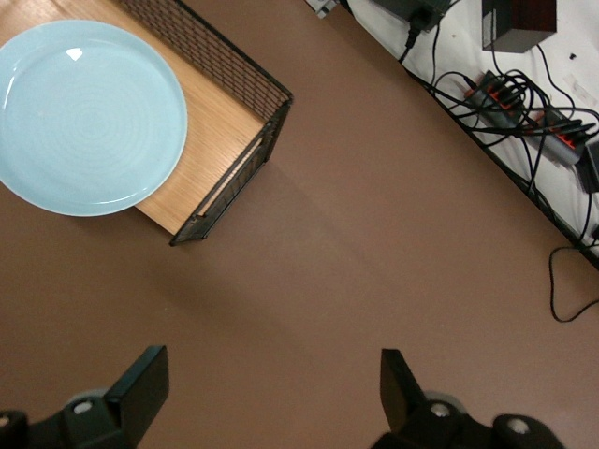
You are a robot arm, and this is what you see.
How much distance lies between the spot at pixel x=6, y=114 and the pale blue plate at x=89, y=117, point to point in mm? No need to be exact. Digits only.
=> 70
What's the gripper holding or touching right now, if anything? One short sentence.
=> The gripper is open and isn't holding anything.
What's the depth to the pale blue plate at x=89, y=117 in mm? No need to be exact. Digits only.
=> 350
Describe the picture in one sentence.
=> A light blue plate sits over a black mesh basket with a wooden base on a brown surface, with tangled black cables at the upper right and two dark gripper fingers at the bottom.
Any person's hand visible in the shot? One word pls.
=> No
